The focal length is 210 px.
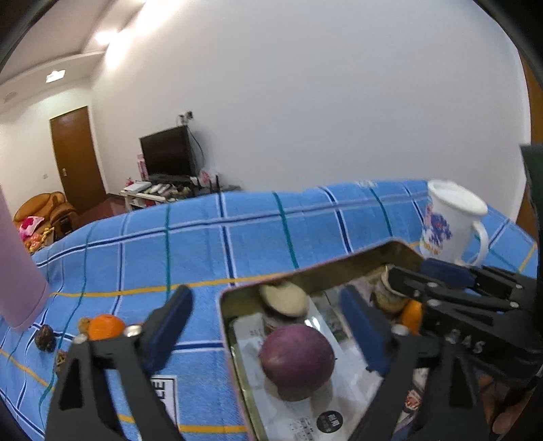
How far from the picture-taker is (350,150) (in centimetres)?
103.8

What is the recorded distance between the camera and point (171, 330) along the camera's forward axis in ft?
0.257

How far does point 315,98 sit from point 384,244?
3.644 feet

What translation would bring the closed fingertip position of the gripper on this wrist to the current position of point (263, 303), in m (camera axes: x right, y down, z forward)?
(-0.001, 0.022, 0.029)

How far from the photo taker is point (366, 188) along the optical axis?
0.295 m

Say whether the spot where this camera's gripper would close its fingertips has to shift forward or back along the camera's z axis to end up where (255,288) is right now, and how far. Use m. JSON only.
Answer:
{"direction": "forward", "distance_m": 0.036}

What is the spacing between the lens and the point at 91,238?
24.8cm

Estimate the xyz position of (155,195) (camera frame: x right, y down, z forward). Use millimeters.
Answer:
(-963, -317, 1620)

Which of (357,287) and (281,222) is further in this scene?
(281,222)

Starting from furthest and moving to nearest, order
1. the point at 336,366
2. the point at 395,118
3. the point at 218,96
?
the point at 218,96, the point at 395,118, the point at 336,366

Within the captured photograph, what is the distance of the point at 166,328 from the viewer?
0.075m

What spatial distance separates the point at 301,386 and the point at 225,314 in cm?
9.0

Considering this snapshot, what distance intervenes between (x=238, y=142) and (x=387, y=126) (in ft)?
3.268

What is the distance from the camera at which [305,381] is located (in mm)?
99

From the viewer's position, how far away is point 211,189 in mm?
1395

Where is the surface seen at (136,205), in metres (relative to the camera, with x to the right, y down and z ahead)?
(-1.410, -0.293, 1.953)

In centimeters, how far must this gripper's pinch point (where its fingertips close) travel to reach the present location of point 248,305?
5.8

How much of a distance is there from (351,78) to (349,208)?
1014mm

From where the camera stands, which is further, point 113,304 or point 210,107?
point 210,107

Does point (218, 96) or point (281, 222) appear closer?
point (281, 222)

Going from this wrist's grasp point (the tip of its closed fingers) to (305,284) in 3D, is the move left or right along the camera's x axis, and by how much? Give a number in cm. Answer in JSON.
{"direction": "right", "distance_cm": 3.7}

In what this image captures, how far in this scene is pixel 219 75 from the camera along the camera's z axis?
45.78 inches

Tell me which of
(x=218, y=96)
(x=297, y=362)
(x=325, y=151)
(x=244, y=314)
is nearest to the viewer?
(x=297, y=362)

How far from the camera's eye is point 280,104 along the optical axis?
110.1 centimetres

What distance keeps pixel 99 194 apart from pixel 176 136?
314.4 cm

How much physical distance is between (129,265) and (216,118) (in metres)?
1.456

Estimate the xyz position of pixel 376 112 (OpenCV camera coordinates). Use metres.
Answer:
(0.586, -0.634, 0.848)
